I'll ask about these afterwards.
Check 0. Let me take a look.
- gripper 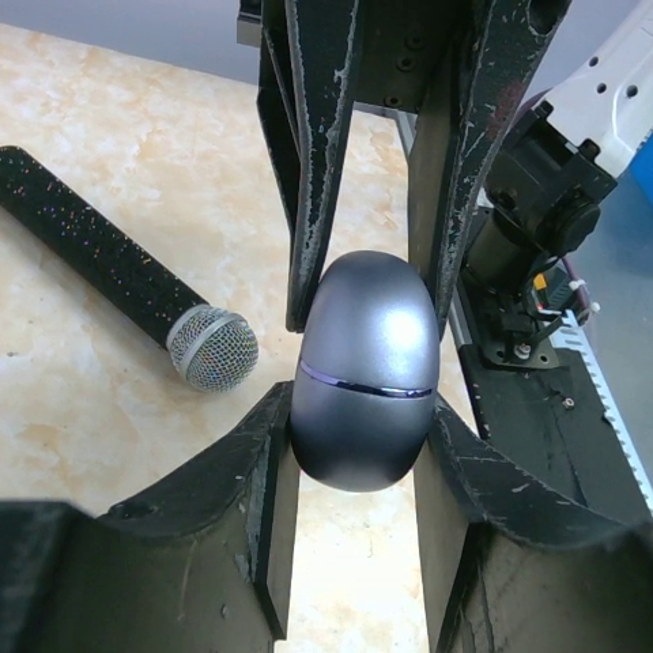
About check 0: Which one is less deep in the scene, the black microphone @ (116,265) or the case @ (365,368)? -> case
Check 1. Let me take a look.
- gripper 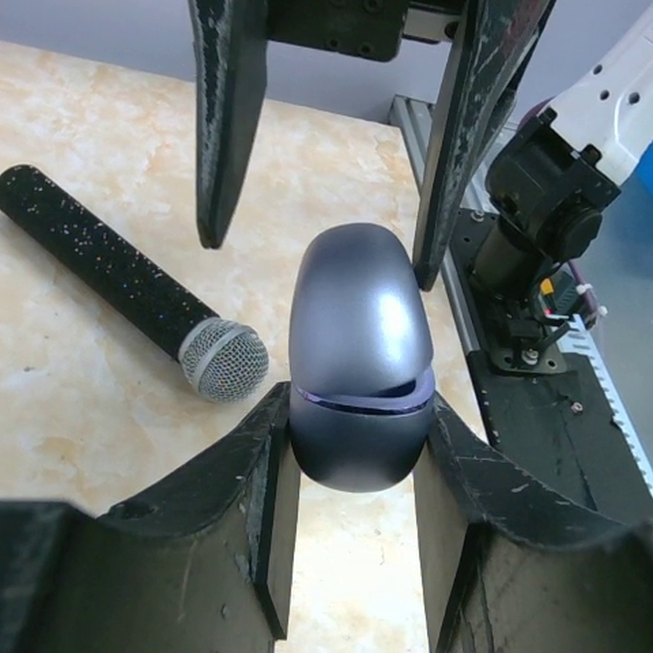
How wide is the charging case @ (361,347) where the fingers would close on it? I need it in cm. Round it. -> 3
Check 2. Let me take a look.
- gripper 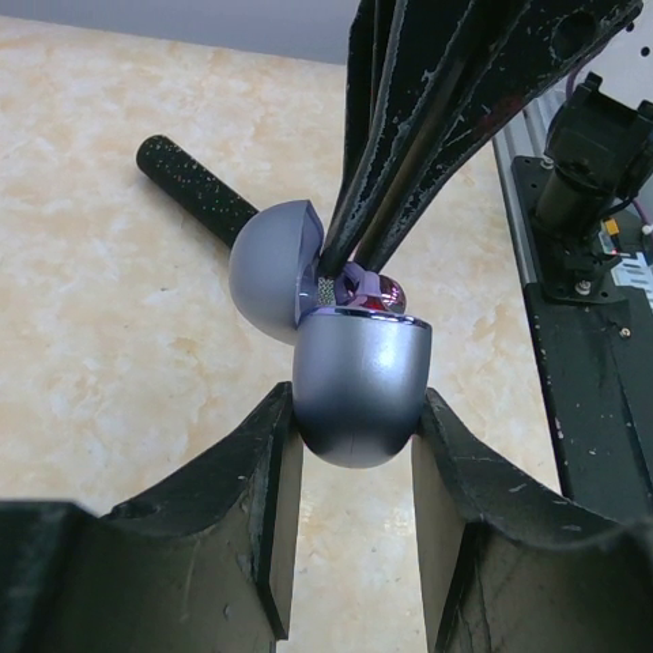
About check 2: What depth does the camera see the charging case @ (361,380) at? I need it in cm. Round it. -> 11
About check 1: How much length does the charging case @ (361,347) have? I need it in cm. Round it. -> 6
